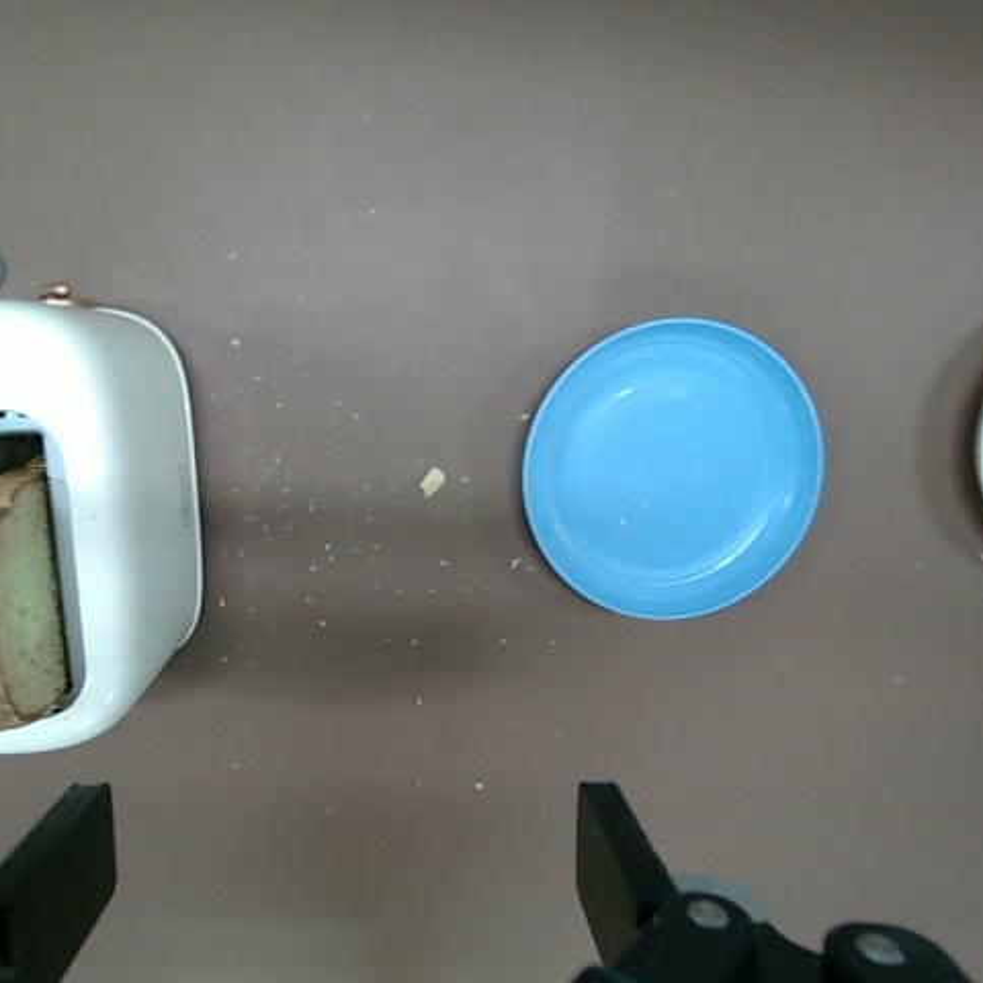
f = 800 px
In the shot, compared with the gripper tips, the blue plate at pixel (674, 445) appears higher.
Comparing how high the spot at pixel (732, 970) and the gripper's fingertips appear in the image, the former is lower.
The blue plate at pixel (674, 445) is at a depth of 527 millimeters.
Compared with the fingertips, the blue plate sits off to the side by 194 millimeters right.
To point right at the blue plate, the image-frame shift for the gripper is up.
